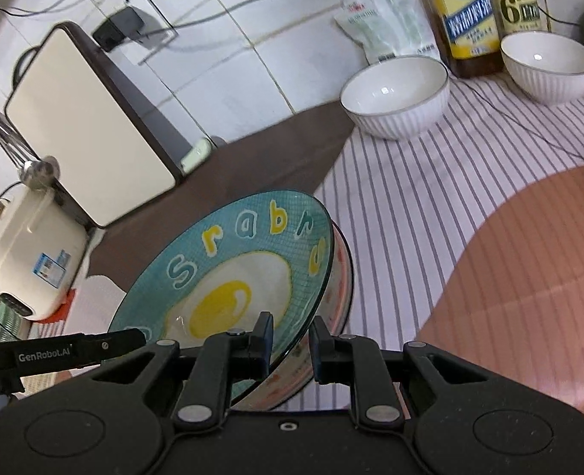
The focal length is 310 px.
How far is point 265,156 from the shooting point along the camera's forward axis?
0.429 meters

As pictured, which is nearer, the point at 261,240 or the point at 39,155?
the point at 261,240

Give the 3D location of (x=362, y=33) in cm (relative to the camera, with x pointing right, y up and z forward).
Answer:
(9.1, 26.1, 34.1)

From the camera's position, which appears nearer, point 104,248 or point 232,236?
point 232,236

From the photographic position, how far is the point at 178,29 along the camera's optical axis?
1.202 feet

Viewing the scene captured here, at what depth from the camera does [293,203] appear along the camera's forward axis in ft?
0.698

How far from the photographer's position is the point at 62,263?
1.759ft

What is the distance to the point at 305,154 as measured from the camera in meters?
0.386

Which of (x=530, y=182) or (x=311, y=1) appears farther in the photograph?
(x=311, y=1)

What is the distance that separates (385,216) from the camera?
269 millimetres

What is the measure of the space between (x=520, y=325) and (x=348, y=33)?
0.388 metres

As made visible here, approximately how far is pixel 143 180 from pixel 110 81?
186 mm

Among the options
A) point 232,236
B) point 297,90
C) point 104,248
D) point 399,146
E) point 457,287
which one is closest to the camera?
point 457,287

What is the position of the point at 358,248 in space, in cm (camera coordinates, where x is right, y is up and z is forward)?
(5.6, -0.9, 26.2)

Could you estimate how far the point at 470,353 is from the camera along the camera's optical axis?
0.168 m

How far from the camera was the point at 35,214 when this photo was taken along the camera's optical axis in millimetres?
490

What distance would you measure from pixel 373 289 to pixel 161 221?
0.365 meters

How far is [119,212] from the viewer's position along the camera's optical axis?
0.570 metres

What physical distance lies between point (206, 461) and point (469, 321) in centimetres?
19.2

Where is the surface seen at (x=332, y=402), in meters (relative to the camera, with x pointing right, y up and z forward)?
(0.028, -0.110, 0.192)

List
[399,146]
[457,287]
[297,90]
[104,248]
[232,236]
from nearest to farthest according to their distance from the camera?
[457,287], [232,236], [399,146], [297,90], [104,248]

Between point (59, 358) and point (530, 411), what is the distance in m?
0.205

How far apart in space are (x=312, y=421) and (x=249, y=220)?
0.635ft
